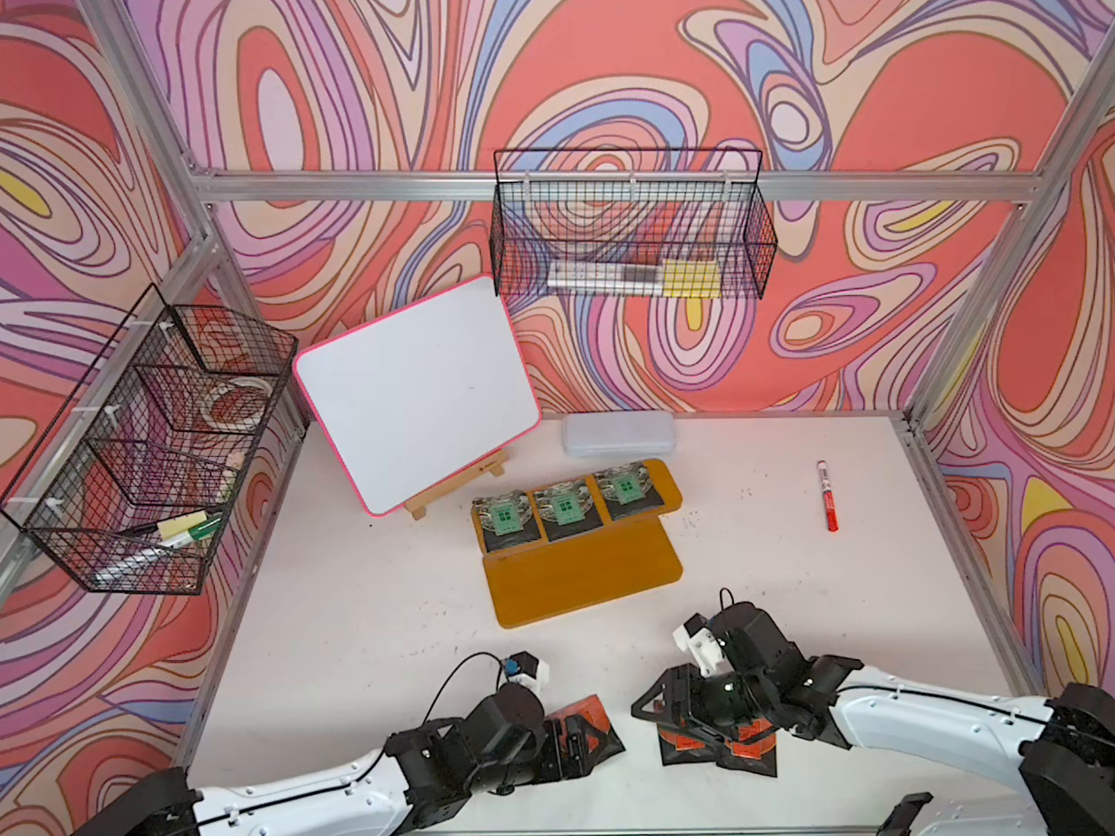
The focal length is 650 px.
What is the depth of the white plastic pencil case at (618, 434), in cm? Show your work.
True size ≈ 21.1 cm
Edges: (561, 434), (676, 434)
Size in the image = 676 − 561 = 115 px
Distance from the camera = focal length × true size ÷ size in the image = 650 × 21.1 ÷ 115 = 119.3 cm
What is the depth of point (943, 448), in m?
1.199
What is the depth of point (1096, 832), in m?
0.418
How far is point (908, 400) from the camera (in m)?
1.246
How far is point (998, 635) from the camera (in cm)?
96.5
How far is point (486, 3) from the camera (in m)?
0.775
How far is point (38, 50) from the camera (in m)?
0.678
